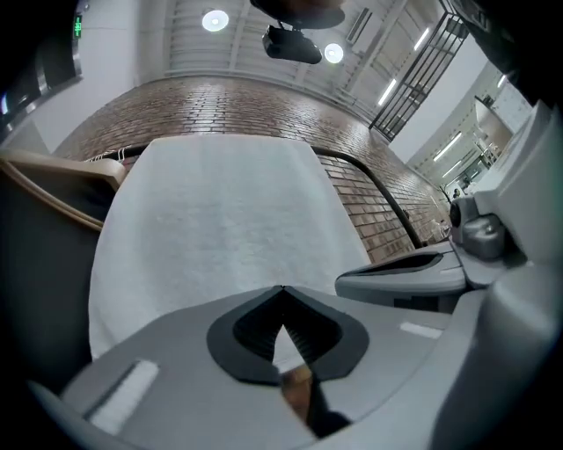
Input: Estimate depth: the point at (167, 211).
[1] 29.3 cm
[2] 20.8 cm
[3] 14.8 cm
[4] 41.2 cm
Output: 3
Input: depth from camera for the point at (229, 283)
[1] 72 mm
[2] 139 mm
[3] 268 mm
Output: 2
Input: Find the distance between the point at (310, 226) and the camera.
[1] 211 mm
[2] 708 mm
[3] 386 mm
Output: 1
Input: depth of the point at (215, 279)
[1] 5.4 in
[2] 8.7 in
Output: 1
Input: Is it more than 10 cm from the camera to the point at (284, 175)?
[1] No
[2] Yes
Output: 2
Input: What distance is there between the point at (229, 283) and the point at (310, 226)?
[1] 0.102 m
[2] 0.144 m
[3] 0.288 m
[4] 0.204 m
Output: 2
